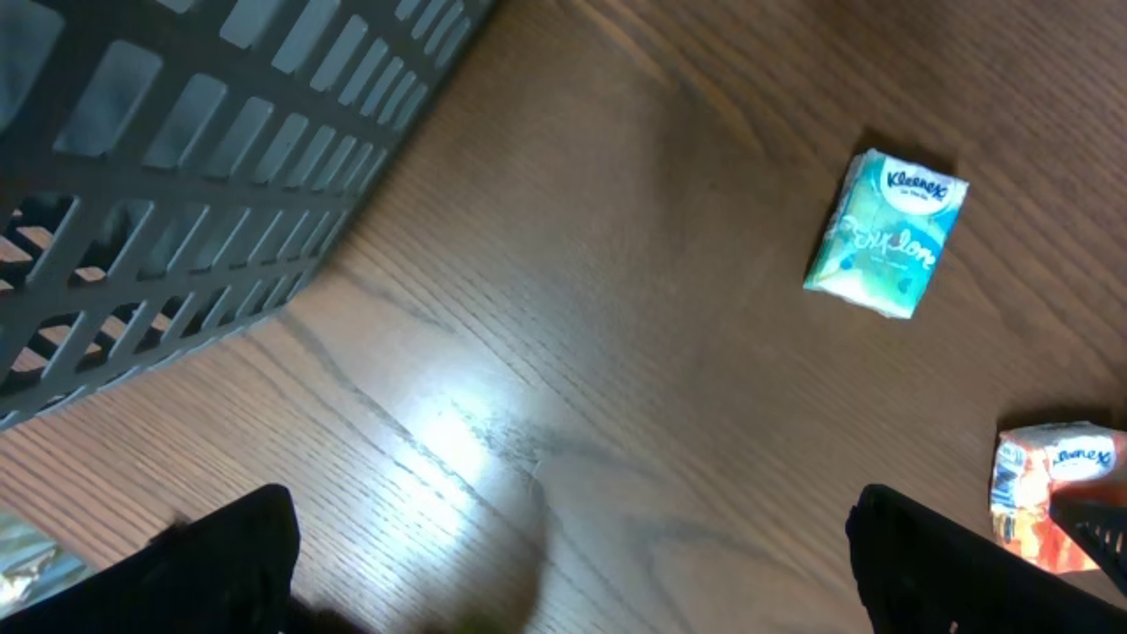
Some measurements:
<question>How wide do my fingers need to spread to hold the teal tissue pack @ (902,199) in centimetres?</question>
<answer>Approximately 5.3 centimeters.</answer>
